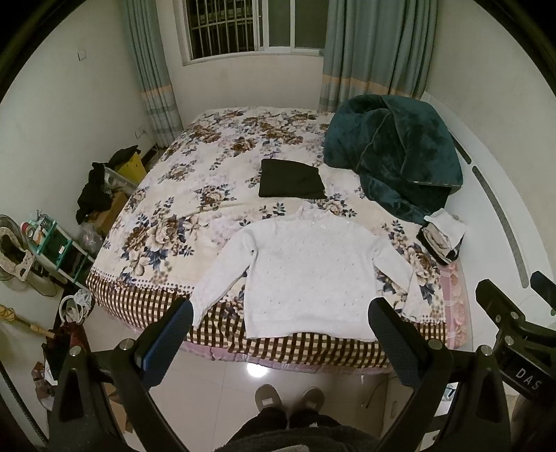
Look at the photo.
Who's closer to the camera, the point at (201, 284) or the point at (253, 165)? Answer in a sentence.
The point at (201, 284) is in front.
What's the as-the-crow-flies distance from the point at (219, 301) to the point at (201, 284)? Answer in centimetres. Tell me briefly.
Approximately 9.8 cm.
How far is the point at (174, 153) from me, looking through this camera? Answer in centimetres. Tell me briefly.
About 125.6 cm.
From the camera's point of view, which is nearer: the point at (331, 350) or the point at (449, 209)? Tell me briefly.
The point at (331, 350), I think.
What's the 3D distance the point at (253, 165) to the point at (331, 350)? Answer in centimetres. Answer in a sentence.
They're about 97.9 cm apart.
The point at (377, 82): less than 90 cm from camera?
no
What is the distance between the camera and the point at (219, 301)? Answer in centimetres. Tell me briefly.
72.3 cm.
